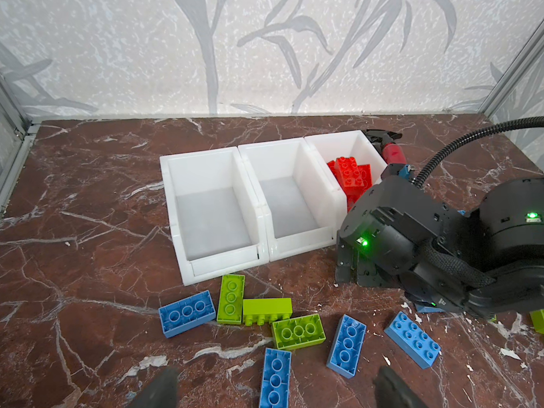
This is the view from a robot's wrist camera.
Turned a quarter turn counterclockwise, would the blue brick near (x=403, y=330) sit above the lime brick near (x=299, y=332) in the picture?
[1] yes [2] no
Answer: [1] yes
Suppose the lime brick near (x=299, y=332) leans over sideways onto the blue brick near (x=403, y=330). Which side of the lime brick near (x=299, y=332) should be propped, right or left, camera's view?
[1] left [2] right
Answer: [2] right
